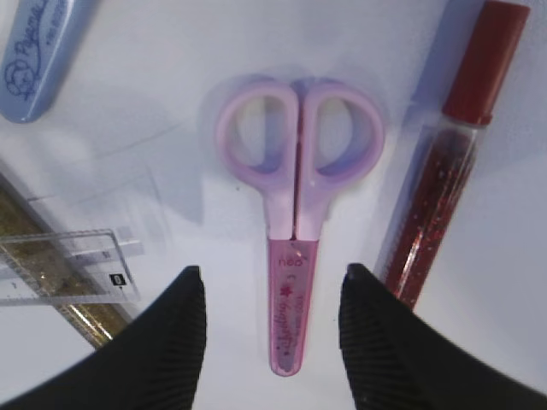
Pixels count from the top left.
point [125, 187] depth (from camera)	15 centimeters
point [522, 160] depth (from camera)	14 centimeters
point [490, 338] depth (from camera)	17 centimeters
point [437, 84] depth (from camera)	13 centimeters
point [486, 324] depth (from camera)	17 centimeters
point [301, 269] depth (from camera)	15 centimeters
